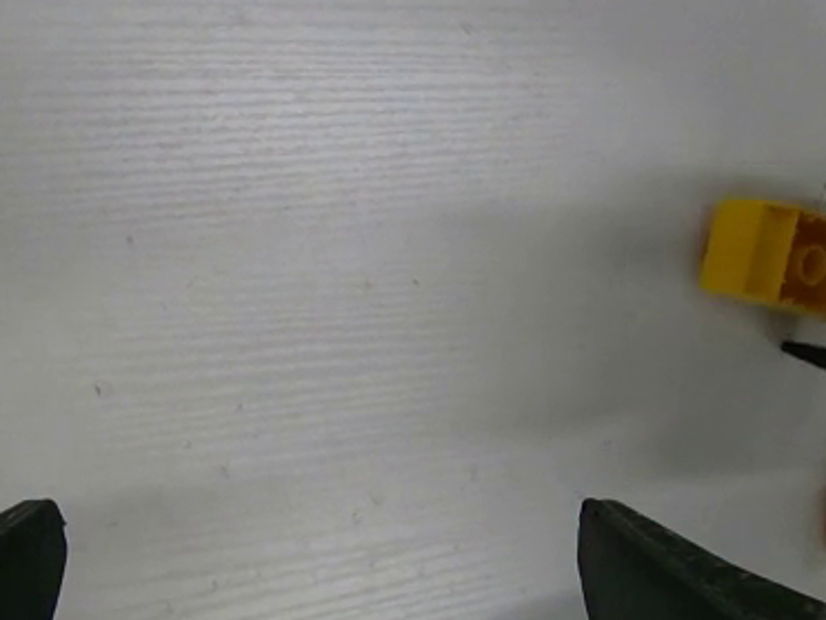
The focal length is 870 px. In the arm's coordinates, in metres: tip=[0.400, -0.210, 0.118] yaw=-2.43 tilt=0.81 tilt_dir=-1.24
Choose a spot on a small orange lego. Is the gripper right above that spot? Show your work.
Small orange lego: at (793, 258)
Going straight down, the gripper lands at: (193, 434)
Offset right in the picture ≈ 0.195 m
Offset up in the picture ≈ 0.048 m
Picture right, in the arm's axes = (cos(yaw), sin(yaw)) = (cos(-2.43), sin(-2.43)) = (-0.757, -0.653)
Picture up, in the arm's axes = (-sin(yaw), cos(yaw)) = (0.653, -0.757)
Move = offset right × picture right + offset up × picture up = 0.195 × (-0.757, -0.653) + 0.048 × (0.653, -0.757) = (-0.116, -0.164) m
New position = tip + move = (0.400, -0.210) + (-0.116, -0.164) = (0.284, -0.374) m
Distance to move = √((-0.116)² + (-0.164)²) = 0.201 m
Lined up (within 0.02 m)? 0.201 ≥ 0.02, so no
